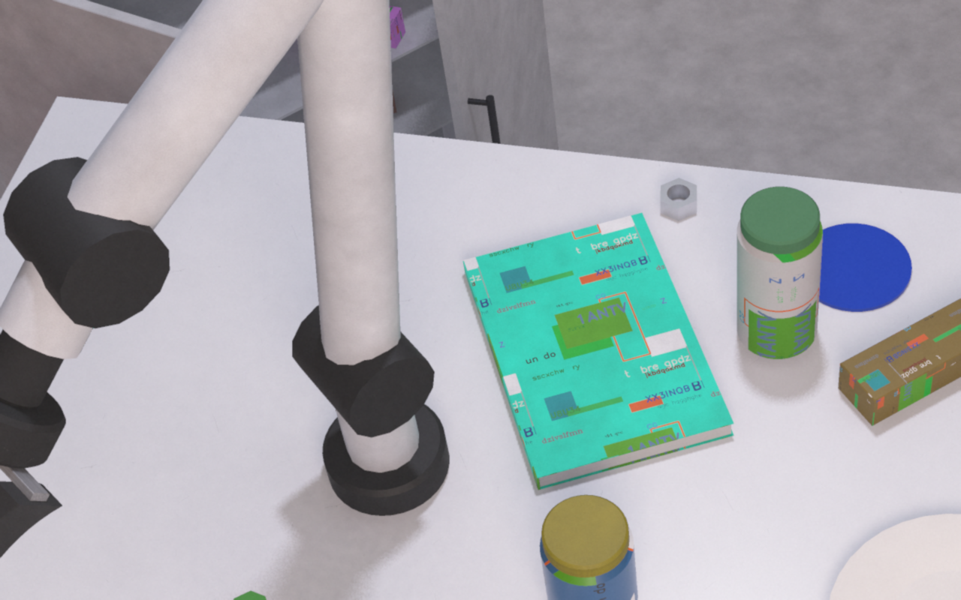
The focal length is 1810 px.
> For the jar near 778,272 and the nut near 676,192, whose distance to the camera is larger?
The nut.
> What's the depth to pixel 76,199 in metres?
About 1.12 m.
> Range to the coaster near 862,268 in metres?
About 1.55 m.
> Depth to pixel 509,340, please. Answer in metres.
About 1.52 m.
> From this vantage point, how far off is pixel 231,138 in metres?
About 1.74 m.
